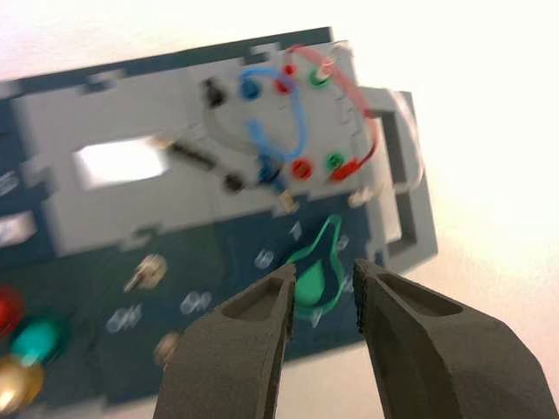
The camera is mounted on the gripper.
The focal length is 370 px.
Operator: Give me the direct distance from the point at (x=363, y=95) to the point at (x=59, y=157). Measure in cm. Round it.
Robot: ~20 cm.
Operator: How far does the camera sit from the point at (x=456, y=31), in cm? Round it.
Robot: ~33 cm.
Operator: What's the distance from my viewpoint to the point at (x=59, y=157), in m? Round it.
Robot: ~0.23 m.
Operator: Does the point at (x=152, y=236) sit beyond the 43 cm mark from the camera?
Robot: No.
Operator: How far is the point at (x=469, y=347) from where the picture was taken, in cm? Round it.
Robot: ~7 cm.
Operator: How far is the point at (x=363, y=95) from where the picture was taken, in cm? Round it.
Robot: ~25 cm.
